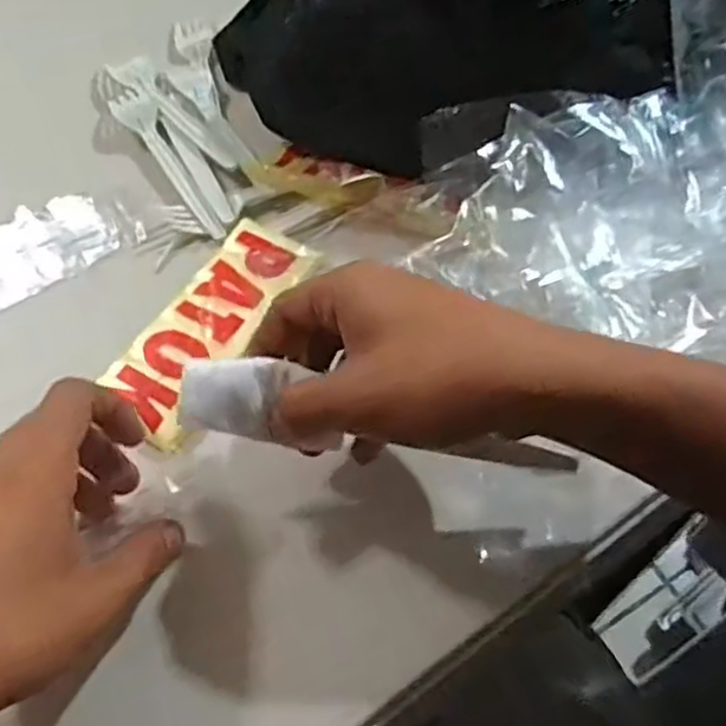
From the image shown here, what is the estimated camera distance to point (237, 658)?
302 millimetres

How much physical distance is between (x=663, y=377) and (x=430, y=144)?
0.205m

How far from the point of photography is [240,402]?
0.963 feet

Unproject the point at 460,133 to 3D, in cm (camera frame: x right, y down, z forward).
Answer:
(5.0, -11.8, 38.8)

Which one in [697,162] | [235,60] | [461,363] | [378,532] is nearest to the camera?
[461,363]

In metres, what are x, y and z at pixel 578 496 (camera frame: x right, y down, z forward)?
(0.095, 0.059, 0.334)

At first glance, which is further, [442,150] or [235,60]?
[235,60]

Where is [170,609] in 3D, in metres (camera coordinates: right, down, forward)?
(-0.079, 0.102, 0.311)

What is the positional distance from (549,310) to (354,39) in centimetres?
19.0

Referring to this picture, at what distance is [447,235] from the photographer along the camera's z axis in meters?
0.376

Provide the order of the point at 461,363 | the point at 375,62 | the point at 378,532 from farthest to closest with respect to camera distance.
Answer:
the point at 375,62, the point at 378,532, the point at 461,363

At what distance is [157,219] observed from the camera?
1.419 feet

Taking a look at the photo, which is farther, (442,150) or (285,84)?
(285,84)

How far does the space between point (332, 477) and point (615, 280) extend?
15.8 cm

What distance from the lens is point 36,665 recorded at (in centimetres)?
24.5

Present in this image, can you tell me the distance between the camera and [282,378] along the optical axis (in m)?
0.297

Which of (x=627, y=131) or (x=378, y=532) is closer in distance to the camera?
(x=378, y=532)

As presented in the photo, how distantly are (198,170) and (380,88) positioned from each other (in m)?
0.117

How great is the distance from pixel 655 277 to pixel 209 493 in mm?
227

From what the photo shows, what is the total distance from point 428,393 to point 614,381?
0.192 feet

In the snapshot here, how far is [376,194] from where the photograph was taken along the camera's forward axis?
0.402 m

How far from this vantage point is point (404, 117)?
39.7cm

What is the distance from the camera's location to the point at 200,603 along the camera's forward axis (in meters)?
0.313
